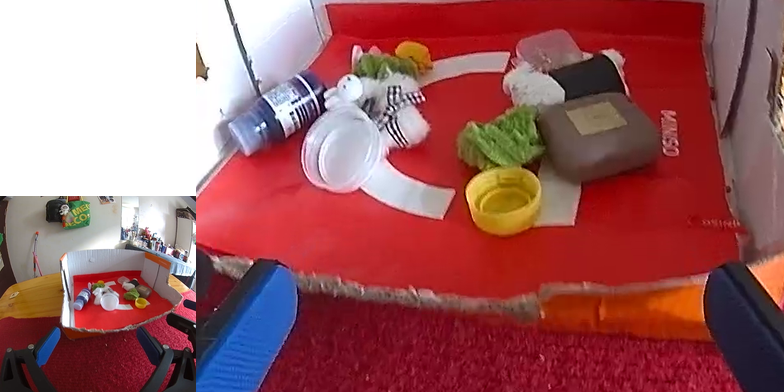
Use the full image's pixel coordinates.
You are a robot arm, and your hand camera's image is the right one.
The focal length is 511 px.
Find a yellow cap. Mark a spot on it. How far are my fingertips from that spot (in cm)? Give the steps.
Where the fingertips would meet: at (502, 261), depth ≈ 12.9 cm
Yellow cap: at (503, 199), depth ≈ 21.4 cm
Forward = object depth - fingertip depth = 21.4 - 12.9 = 8.5 cm
Right of the fingertips ≈ 0.1 cm
Down from the fingertips ≈ -0.3 cm
Straight-line distance = √(forward² + right² + down²) = √(8.5² + 0.1² + (-0.3)²) = 8.5 cm
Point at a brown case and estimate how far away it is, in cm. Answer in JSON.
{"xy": [598, 140], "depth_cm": 21.2}
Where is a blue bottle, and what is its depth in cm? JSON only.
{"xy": [279, 112], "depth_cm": 25.6}
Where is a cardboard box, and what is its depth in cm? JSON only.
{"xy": [634, 313], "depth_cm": 12.6}
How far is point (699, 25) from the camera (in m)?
0.289
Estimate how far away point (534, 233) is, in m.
0.199
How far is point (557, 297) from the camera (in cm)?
11.9
